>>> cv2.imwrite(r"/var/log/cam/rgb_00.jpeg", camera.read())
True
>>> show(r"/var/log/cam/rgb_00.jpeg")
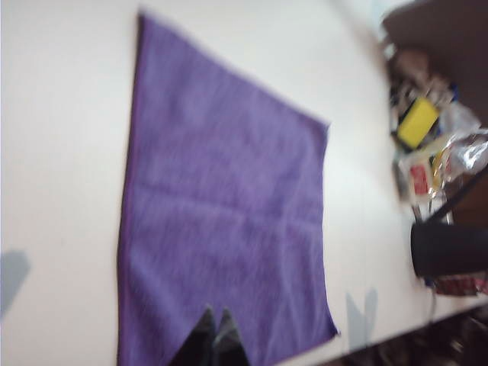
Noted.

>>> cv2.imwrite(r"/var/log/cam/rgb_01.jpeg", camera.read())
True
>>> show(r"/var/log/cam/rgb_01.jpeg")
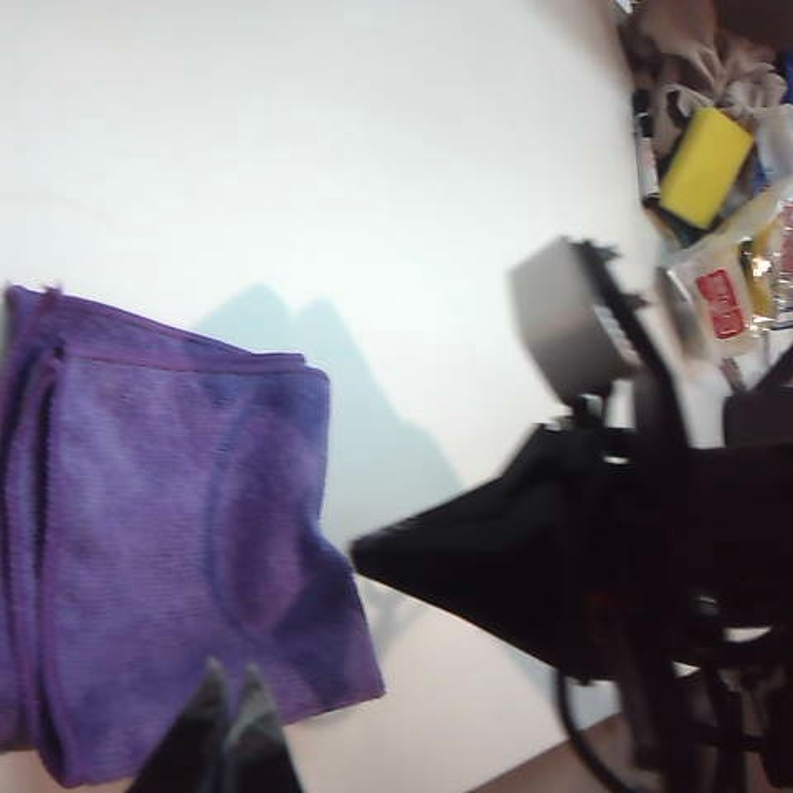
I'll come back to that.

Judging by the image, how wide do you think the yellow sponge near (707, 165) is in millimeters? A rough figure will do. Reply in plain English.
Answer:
roughly 73 mm
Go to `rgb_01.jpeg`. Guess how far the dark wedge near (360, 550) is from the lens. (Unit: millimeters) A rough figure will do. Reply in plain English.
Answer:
The camera is 272 mm from the dark wedge near (360, 550).
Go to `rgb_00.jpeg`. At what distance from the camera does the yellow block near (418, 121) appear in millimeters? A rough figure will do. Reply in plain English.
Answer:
Around 830 mm.
